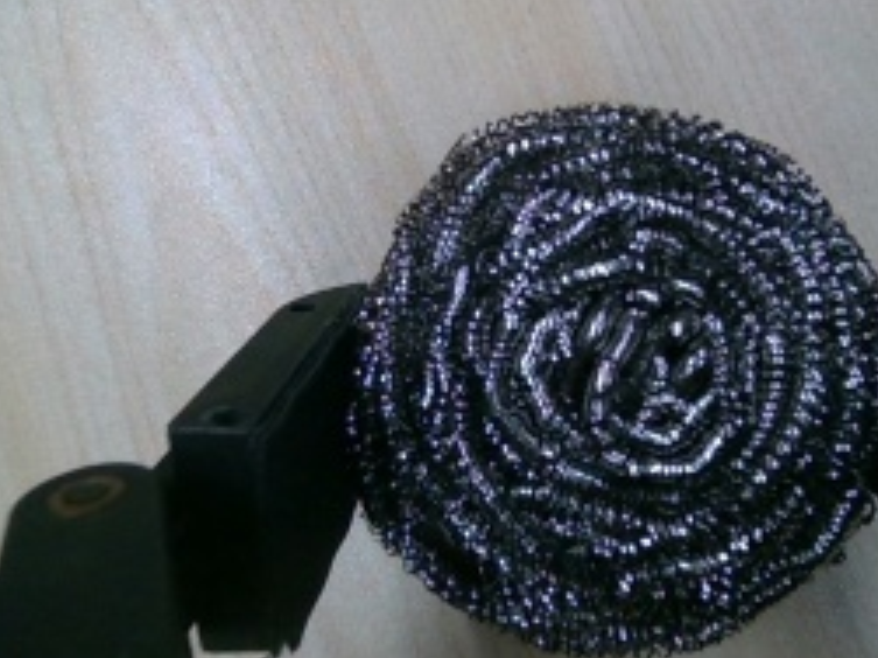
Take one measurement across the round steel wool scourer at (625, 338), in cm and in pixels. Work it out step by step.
Actual span ≈ 5.4 cm
Opposite edges: (595, 651), (647, 111)
Span in the image = √((647 - 595)² + (651 - 111)²) = 542 px
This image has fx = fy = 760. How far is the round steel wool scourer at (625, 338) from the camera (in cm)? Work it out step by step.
Depth = focal length · actual span / span in the image = 760 · 5.4 / 542 = 7.6 cm
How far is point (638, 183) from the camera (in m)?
0.07
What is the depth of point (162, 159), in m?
0.12
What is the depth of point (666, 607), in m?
0.07
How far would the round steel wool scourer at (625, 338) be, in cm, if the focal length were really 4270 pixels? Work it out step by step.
Depth = focal length · actual span / span in the image = 4270 · 5.4 / 542 = 42.5 cm
